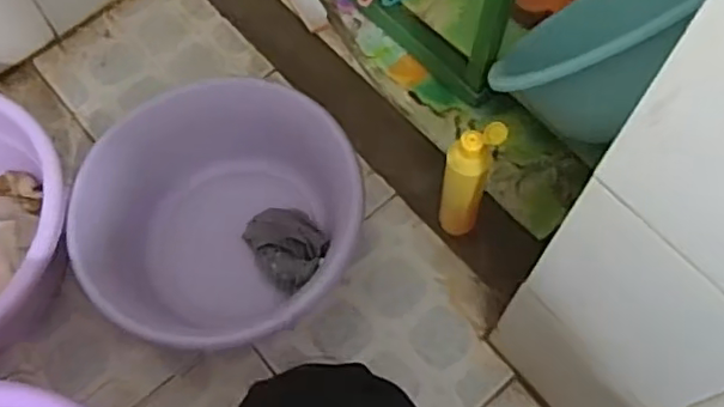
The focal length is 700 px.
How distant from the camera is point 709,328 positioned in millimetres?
503

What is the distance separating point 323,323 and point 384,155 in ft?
0.98

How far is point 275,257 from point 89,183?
0.26 meters

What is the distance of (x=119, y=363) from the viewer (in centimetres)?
95.8

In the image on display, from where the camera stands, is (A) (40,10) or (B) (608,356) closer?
(B) (608,356)

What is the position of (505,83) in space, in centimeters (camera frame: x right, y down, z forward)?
(18.1, -15.2, 87.4)

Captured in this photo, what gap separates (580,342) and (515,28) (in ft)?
1.76

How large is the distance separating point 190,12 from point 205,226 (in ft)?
1.22

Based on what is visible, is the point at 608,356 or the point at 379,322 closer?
the point at 608,356

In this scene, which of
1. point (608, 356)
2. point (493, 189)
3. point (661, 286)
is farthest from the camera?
point (493, 189)

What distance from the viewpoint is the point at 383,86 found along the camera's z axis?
1.10m

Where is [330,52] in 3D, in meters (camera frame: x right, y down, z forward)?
(-0.049, -0.247, 1.131)

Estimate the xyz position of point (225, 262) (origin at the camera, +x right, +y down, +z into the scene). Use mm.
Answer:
(-204, 88, 1059)

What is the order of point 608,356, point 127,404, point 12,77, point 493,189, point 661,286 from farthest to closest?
point 12,77
point 493,189
point 127,404
point 608,356
point 661,286

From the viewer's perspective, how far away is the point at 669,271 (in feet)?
1.63

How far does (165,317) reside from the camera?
2.880 feet

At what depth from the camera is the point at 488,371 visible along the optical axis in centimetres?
92.2

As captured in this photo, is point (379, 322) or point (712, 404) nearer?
point (712, 404)

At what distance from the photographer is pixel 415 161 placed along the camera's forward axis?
3.544 ft

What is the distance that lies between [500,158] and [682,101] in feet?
2.15

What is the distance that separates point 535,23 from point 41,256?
2.464 ft

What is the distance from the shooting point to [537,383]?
859 mm

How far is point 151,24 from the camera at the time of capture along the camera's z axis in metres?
1.16
